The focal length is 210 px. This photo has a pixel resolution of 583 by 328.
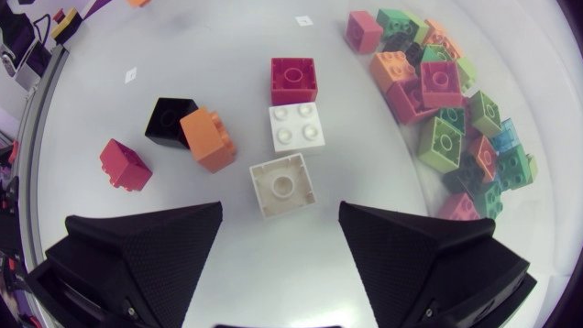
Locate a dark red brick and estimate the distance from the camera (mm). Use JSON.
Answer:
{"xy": [293, 80], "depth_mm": 147}

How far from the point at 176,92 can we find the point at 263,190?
4.71 inches

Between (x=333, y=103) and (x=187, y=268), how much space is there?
147mm

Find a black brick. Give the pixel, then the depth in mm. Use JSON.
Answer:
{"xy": [170, 120], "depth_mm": 128}

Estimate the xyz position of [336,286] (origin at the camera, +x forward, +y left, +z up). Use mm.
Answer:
(122, -31, -83)

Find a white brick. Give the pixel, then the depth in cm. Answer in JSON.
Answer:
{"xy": [296, 125], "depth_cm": 13.0}

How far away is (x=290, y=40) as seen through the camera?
17.5cm

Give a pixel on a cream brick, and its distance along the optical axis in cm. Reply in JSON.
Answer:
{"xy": [284, 185], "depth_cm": 12.0}

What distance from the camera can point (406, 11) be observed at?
85 mm

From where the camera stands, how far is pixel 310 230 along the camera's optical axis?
132 mm

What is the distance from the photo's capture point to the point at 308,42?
0.175 meters

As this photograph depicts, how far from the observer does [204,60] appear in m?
0.165

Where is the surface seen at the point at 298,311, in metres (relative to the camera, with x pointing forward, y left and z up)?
(0.116, -0.006, -0.100)

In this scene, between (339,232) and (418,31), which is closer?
(418,31)

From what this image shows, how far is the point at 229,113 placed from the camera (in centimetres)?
15.2

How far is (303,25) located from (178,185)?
0.635 feet

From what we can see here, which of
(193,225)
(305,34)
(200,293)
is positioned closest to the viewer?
(193,225)

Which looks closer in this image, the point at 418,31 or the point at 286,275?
the point at 418,31

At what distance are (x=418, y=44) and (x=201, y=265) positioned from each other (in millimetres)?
164

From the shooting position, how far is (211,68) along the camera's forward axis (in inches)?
6.41

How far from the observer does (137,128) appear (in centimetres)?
14.5
